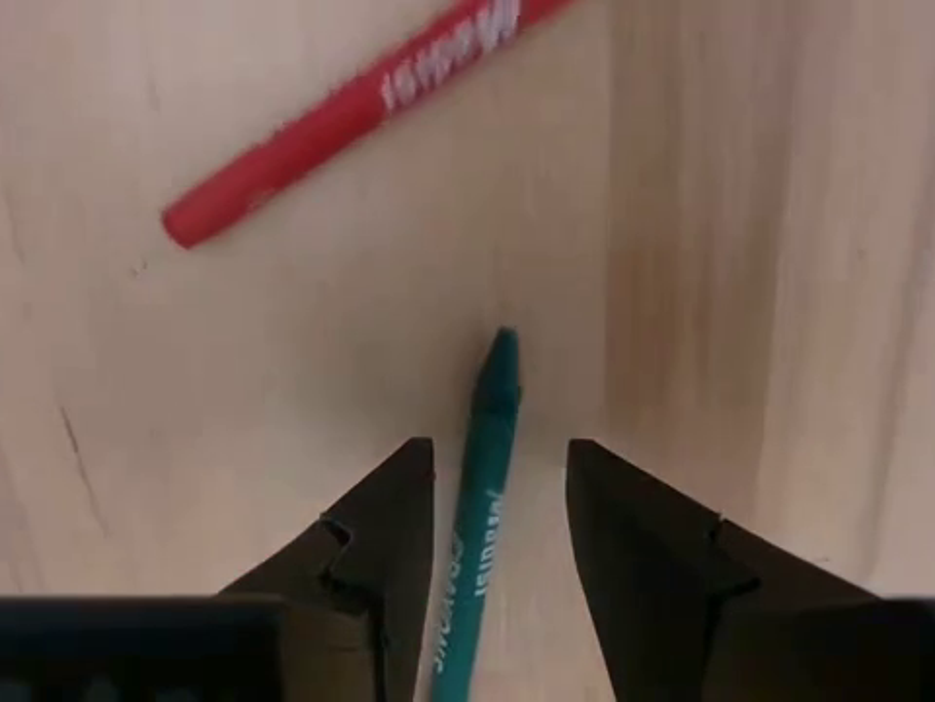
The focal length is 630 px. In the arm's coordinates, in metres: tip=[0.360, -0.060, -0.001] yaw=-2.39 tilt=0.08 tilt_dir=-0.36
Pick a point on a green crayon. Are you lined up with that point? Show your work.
Green crayon: pixel (482, 494)
Where the gripper would land: (508, 458)
Gap right in the image ≈ -0.005 m
Gap up in the image ≈ -0.007 m
Image right, in the arm's axes = (cos(yaw), sin(yaw)) = (cos(-2.39), sin(-2.39)) = (-0.731, -0.683)
Image up, in the arm's axes = (-sin(yaw), cos(yaw)) = (0.683, -0.731)
Move = gap right × image right + gap up × image up = -0.005 × (-0.731, -0.683) + (-0.007) × (0.683, -0.731) = (-0.001, 0.009) m
New position = tip + move = (0.360, -0.060) + (-0.001, 0.009) = (0.359, -0.051) m
Length of the move = √((-0.001)² + 0.009²) = 0.009 m
Lined up (within 0.02 m)? 0.009 < 0.02, so yes
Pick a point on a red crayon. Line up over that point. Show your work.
Red crayon: pixel (355, 119)
Where the gripper would land: (508, 458)
Gap right in the image ≈ -0.024 m
Gap up in the image ≈ 0.057 m
Image right, in the arm's axes = (cos(yaw), sin(yaw)) = (cos(-2.39), sin(-2.39)) = (-0.731, -0.683)
Image up, in the arm's axes = (-sin(yaw), cos(yaw)) = (0.683, -0.731)
Move = gap right × image right + gap up × image up = -0.024 × (-0.731, -0.683) + 0.057 × (0.683, -0.731) = (0.056, -0.025) m
New position = tip + move = (0.360, -0.060) + (0.056, -0.025) = (0.416, -0.085) m
Length of the move = √(0.056² + (-0.025)²) = 0.061 m
Lined up to begin with (within 0.02 m)? 0.061 ≥ 0.02, so no
